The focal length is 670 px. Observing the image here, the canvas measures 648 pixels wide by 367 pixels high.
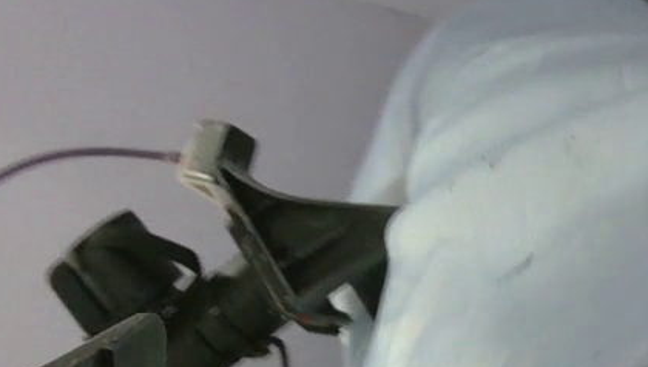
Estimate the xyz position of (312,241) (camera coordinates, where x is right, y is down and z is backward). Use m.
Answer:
(-0.006, 0.033, -0.372)

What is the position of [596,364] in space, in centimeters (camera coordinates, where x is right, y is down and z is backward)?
(4.8, 3.2, -11.2)

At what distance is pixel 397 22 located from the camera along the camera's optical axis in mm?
857

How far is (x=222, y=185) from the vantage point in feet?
1.28

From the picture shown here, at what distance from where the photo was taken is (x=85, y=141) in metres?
0.82

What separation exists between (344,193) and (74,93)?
0.35 m

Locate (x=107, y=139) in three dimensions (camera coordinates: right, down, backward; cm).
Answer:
(-25.9, -5.1, -82.1)

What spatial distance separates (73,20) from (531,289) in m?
0.81

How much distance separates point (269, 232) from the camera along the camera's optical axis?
0.38 m

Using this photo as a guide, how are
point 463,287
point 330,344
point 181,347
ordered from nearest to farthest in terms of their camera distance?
point 463,287 < point 181,347 < point 330,344

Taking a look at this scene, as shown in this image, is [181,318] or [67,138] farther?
[67,138]

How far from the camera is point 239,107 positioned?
0.83 metres

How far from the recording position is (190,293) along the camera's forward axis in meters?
0.43

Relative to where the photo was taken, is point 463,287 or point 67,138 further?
point 67,138

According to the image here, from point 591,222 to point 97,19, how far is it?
2.630ft

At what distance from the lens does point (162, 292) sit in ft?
1.40

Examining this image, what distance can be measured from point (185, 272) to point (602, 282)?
0.35 metres

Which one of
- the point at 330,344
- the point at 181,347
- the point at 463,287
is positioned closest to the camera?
the point at 463,287

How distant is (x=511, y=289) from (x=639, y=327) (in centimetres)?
4.9

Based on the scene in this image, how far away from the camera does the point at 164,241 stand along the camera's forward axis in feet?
1.48

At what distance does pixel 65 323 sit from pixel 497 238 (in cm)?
71.1

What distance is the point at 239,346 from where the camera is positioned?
416 mm
